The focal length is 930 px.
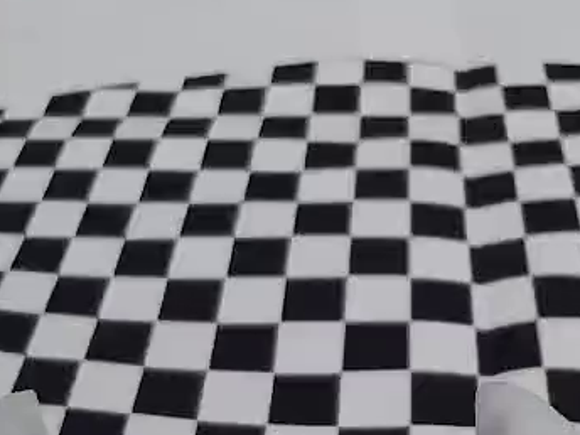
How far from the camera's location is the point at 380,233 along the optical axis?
319 mm

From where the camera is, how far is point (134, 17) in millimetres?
469

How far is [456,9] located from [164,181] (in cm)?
18.8

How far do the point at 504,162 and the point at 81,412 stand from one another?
186 millimetres

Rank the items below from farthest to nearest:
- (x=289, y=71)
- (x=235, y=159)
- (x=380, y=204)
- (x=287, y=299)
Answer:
(x=289, y=71) > (x=235, y=159) > (x=380, y=204) > (x=287, y=299)

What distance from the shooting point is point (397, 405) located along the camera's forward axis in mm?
259

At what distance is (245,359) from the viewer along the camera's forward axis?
278mm

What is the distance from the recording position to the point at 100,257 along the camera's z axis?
1.051ft

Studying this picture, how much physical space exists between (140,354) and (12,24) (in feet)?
0.89

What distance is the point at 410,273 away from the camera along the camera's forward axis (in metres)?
0.30

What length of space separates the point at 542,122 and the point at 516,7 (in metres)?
0.11

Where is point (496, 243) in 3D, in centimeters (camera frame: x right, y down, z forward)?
(7.1, 0.9, 31.2)

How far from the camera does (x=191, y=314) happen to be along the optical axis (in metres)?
0.29

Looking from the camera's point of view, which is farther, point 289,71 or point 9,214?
point 289,71

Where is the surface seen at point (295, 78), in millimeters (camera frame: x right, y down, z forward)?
(2, -61, 406)

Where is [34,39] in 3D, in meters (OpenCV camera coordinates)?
(-0.138, -0.094, 0.462)

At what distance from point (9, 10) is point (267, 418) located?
1.095 ft

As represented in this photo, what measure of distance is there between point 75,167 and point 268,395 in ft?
0.48

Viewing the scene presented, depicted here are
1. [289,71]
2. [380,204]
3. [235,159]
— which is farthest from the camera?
[289,71]

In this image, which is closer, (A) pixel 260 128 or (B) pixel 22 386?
(B) pixel 22 386

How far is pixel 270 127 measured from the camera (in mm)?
378

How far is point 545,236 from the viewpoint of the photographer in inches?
12.15
